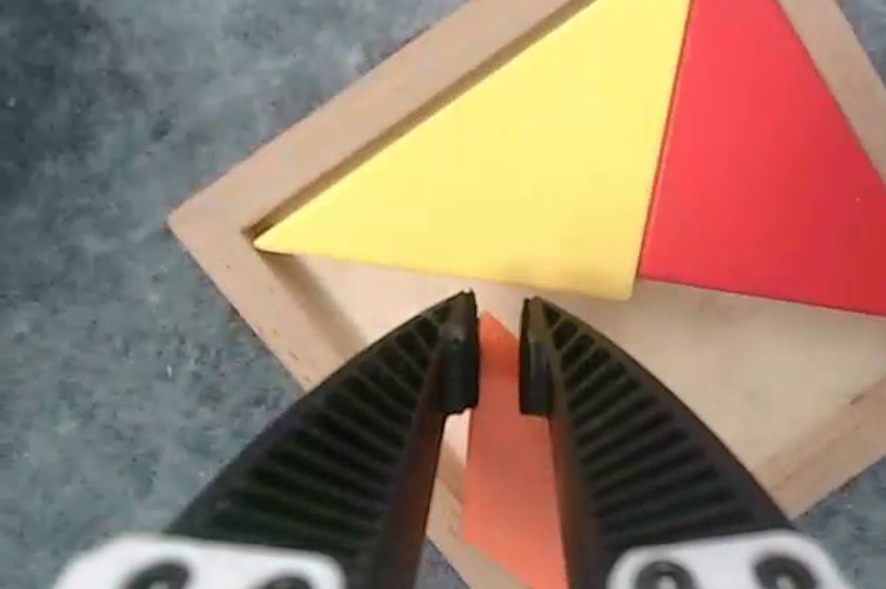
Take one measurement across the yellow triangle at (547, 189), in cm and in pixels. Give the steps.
Real span ≈ 4.8 cm
Endpoints: (475, 86), (623, 296)
Span in the image = √((623 − 475)² + (296 − 86)²) = 257 px
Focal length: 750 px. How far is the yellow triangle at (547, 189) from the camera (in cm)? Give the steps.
Distance from the camera = focal length × real span / span in the image = 750 × 4.8 / 257 = 14.0 cm
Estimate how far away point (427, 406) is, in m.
0.10
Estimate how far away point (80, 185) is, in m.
0.14
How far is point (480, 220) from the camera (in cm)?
13.8
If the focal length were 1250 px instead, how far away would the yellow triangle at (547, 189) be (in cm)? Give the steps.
Distance from the camera = focal length × real span / span in the image = 1250 × 4.8 / 257 = 23.3 cm
